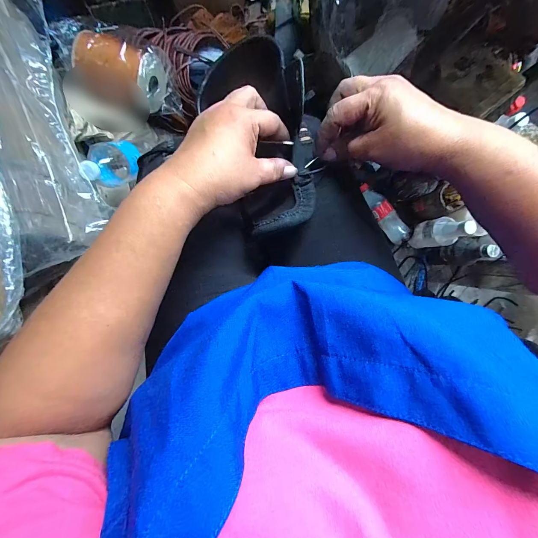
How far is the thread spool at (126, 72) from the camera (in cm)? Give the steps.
Edges: (71, 52), (168, 89)
Real size ≈ 20.8 cm
Size in pixels = √((168 - 71)² + (89 - 52)²) = 104 px
Focal length ≈ 280 px
Distance from the camera = focal length × real size / size in pixels = 280 × 20.8 / 104 = 56.0 cm
